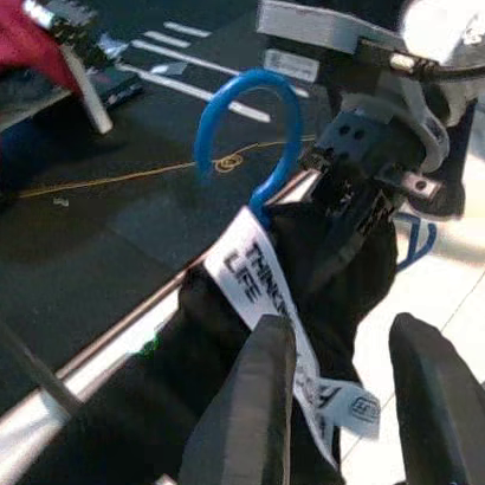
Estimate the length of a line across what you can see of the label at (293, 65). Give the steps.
Physical size ≈ 2.7 cm
Opposite edges: (264, 58), (317, 72)
Size in the image = √((317 - 264)² + (72 - 58)²) = 55 px
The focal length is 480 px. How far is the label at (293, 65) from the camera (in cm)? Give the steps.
Distance from the camera = focal length × physical size / size in the image = 480 × 2.7 / 55 = 23.6 cm
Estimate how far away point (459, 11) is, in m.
0.256
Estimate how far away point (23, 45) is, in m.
1.190
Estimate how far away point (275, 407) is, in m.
0.069
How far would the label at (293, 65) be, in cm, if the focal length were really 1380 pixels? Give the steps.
Distance from the camera = focal length × physical size / size in the image = 1380 × 2.7 / 55 = 67.7 cm
